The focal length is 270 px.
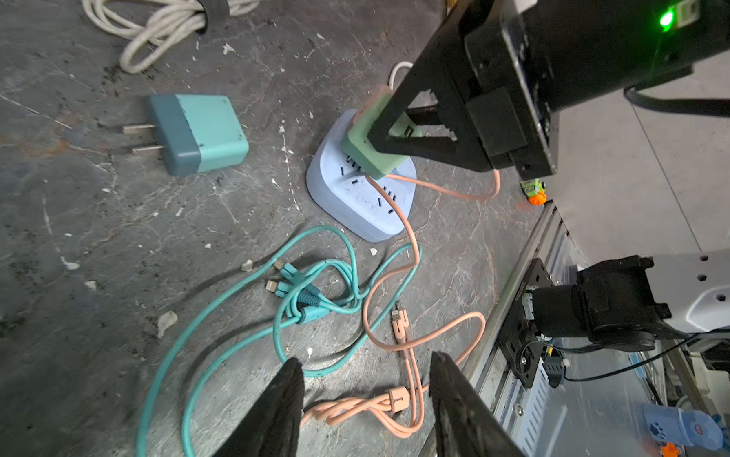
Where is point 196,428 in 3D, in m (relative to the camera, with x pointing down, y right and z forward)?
(0.101, -0.091, 0.152)

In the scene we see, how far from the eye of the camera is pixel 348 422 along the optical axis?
0.665 ft

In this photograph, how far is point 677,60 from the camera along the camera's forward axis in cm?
9.2

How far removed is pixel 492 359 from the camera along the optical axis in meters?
0.323

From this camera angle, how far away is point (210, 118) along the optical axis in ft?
0.568

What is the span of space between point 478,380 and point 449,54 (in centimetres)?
30.4

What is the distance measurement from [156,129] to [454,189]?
32.6cm

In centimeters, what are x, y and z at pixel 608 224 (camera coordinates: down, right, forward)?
(-0.8, 50.2, 55.6)

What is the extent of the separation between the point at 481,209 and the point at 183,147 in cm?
37.1

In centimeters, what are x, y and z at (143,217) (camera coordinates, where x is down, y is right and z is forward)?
(-0.6, -13.0, 16.1)

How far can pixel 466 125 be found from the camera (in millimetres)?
127

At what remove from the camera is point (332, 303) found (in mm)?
201

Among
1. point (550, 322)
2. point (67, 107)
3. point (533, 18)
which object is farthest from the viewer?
point (550, 322)

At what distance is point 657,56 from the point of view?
0.093 m

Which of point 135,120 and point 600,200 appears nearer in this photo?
point 135,120

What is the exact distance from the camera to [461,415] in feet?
0.216

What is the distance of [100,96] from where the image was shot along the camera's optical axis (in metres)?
0.164

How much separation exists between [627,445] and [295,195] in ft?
2.248

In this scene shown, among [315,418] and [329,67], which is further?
[329,67]

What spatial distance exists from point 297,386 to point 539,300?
385 mm

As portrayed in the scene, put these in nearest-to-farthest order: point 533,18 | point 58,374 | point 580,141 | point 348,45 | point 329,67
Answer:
point 533,18
point 58,374
point 329,67
point 348,45
point 580,141

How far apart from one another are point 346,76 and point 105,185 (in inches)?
9.34

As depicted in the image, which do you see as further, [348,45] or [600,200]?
[600,200]
